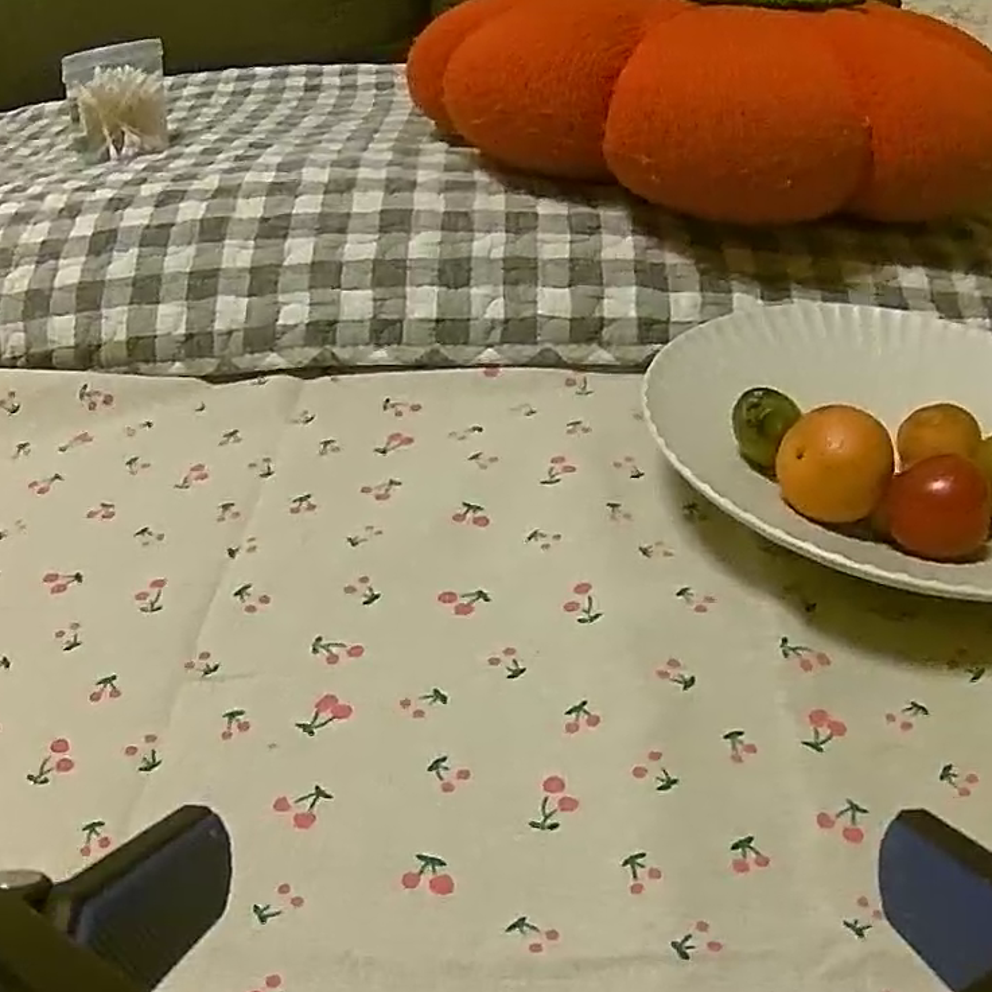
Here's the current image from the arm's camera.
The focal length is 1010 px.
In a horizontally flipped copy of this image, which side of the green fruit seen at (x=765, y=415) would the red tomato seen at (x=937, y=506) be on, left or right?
Left.
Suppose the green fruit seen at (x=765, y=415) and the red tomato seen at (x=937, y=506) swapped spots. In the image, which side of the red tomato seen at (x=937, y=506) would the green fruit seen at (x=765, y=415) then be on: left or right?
Right.
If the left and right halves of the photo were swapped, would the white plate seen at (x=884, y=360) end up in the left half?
Yes.
